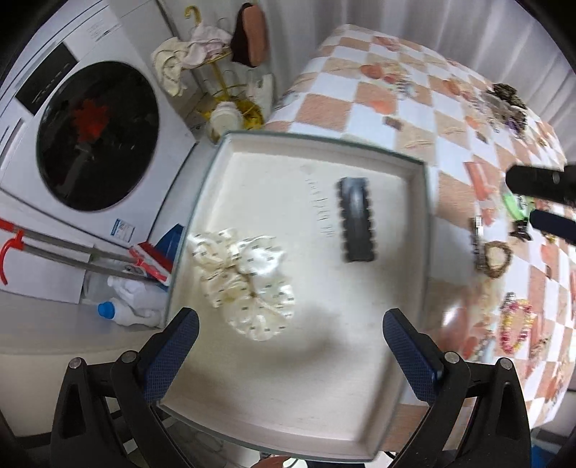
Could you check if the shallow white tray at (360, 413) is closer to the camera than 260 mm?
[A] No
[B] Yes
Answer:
[B] Yes
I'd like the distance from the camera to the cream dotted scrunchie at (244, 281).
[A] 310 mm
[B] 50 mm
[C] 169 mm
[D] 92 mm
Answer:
[C] 169 mm
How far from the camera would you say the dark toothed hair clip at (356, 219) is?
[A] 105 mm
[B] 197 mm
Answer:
[B] 197 mm
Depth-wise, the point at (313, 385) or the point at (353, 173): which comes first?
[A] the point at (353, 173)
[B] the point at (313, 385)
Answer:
[B] the point at (313, 385)
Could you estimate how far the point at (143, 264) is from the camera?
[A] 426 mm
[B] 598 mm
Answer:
[B] 598 mm
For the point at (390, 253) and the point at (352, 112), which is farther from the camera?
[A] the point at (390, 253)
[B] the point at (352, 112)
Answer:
[B] the point at (352, 112)
